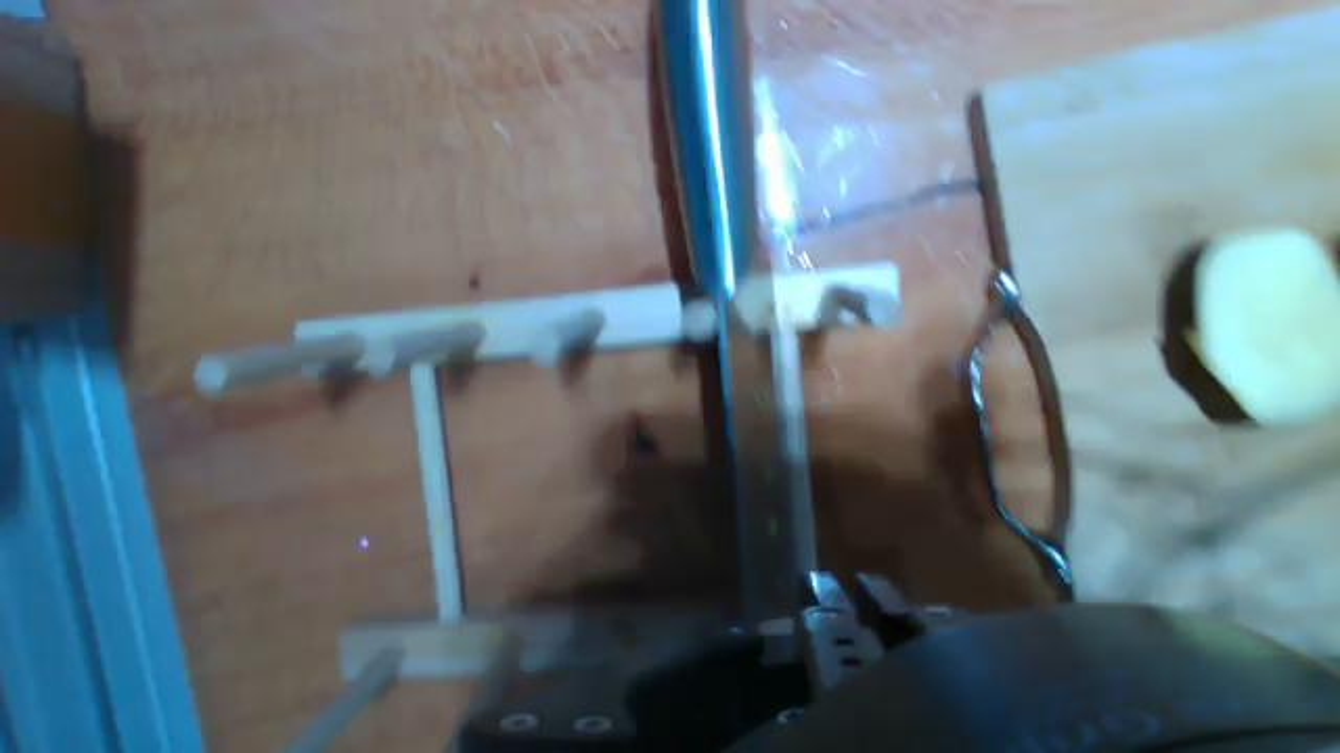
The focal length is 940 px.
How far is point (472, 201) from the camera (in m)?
0.397
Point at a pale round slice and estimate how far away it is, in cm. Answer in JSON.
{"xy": [1267, 275], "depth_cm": 32.9}
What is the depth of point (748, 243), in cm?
34.9
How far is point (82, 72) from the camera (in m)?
0.398
